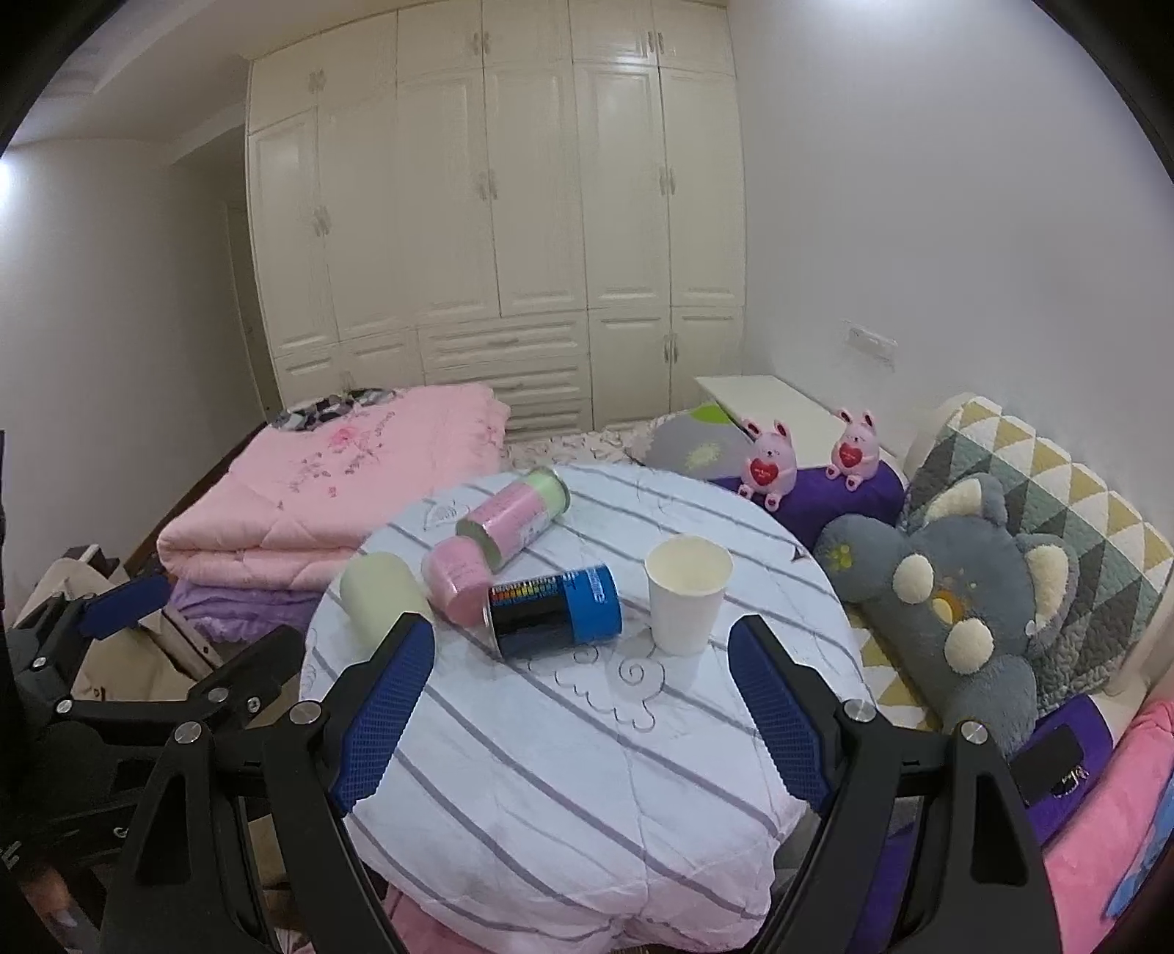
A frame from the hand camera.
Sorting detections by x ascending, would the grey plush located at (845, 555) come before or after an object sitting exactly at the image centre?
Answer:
after
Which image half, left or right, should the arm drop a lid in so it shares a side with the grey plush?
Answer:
right
